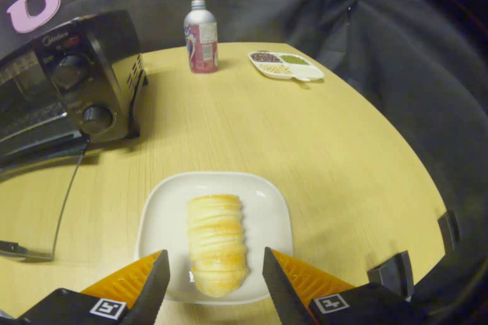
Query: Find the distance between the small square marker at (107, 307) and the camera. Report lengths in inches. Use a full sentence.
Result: Looking through the camera, the small square marker at (107, 307) is about 2.3 in away.
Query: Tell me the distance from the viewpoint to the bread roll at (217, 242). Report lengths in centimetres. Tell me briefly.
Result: The bread roll at (217, 242) sits 16.4 cm from the camera.
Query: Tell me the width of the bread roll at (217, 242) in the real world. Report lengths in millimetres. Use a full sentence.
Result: The breadth of the bread roll at (217, 242) is about 49 mm.
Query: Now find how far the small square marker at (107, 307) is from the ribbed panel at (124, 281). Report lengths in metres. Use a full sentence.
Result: The 3D distance between the ribbed panel at (124, 281) and the small square marker at (107, 307) comes to 0.035 m.
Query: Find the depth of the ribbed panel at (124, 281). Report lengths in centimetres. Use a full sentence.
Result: The estimated depth of the ribbed panel at (124, 281) from the camera is 9.3 cm.
